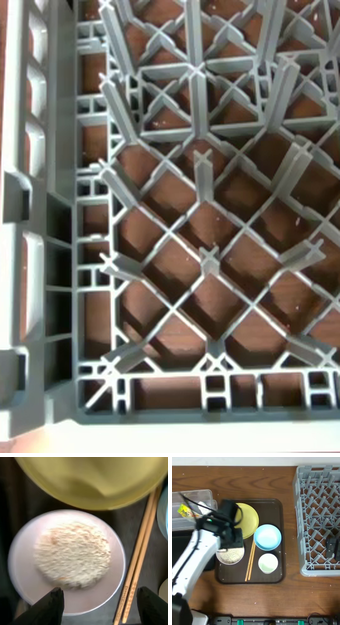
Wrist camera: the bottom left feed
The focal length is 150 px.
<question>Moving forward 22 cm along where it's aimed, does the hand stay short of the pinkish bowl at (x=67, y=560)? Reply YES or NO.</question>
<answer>NO.</answer>
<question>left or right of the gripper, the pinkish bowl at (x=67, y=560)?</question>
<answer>I'd say left.</answer>
